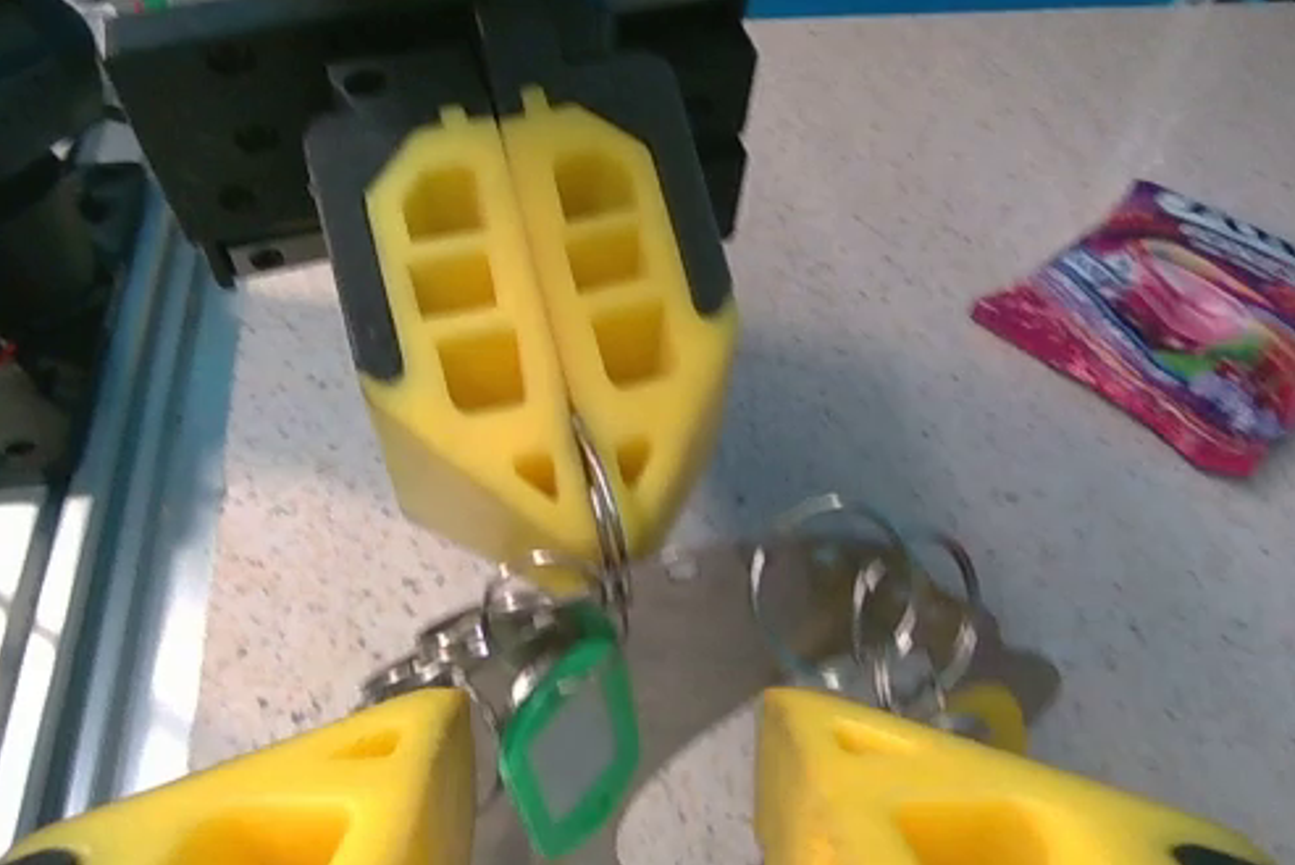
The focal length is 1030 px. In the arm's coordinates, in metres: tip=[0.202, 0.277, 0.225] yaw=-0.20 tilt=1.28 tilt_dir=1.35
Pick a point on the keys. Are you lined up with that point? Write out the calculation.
Keys: pixel (560, 732)
Where the gripper would land, going straight down: below the image
Offset right in the image ≈ -0.005 m
Offset up in the image ≈ 0.014 m
Image right, in the arm's axes = (cos(yaw), sin(yaw)) = (cos(-0.20), sin(-0.20)) = (0.980, -0.199)
Image up, in the arm's axes = (-sin(yaw), cos(yaw)) = (0.199, 0.980)
Move = offset right * image right + offset up * image up = -0.005 * (0.980, -0.199) + 0.014 * (0.199, 0.980) = (-0.002, 0.015) m
Target = tip + move = (0.202, 0.277) + (-0.002, 0.015) = (0.200, 0.292) m
Length of the move = sqrt((-0.002)^2 + 0.015^2) = 0.015 m
Lined up (within 0.02 m)? 0.015 < 0.02, so yes
